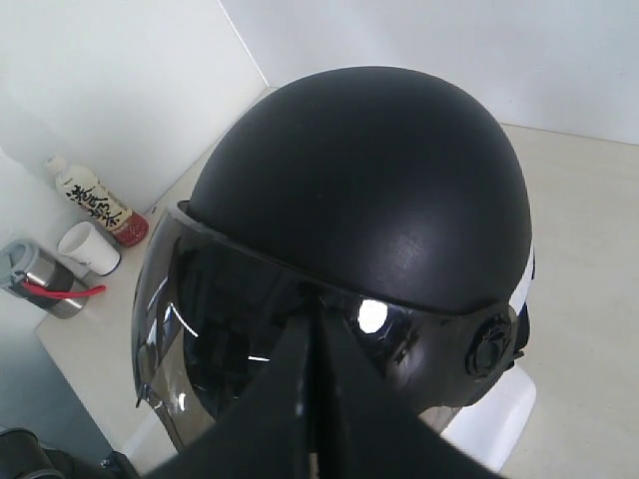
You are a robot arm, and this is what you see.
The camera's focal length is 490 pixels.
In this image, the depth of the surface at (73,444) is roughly one thousand one hundred ten millimetres.
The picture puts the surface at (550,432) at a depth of four hundred eighty-two millimetres.
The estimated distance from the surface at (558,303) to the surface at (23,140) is eight hundred sixty millimetres.
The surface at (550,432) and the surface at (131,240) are eight hundred seven millimetres apart.
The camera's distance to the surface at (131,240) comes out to nine hundred ninety-five millimetres.
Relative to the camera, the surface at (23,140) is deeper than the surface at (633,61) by two hundred eighty-six millimetres.
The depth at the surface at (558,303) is five hundred sixty-one millimetres.
